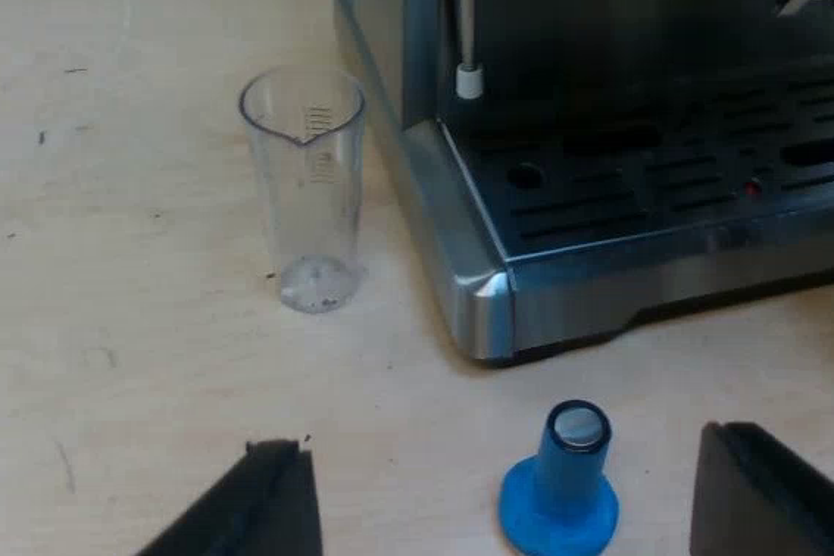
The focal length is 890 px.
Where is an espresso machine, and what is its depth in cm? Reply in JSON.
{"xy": [661, 231], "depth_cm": 42.7}
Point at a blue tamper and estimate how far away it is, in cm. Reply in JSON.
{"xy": [559, 493], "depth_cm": 34.5}
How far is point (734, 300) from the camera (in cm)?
47.7
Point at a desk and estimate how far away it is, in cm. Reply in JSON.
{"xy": [131, 366], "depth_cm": 42.1}
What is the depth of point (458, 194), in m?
0.437
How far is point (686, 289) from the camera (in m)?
0.435
